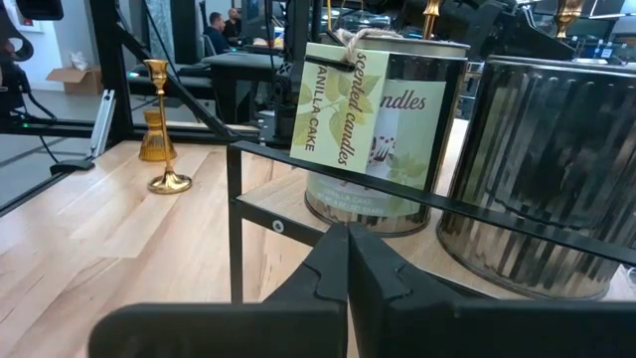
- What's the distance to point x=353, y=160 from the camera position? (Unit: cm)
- Estimated at 13.8 cm.
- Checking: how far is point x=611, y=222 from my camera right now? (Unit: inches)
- I'd say 4.8 in.
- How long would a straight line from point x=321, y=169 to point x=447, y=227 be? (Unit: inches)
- Just about 2.9 in.
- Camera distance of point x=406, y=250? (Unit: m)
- That's 0.162 m.
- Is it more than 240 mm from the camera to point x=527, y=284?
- no
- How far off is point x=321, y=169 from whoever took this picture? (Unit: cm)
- Maybe 14.5 cm.
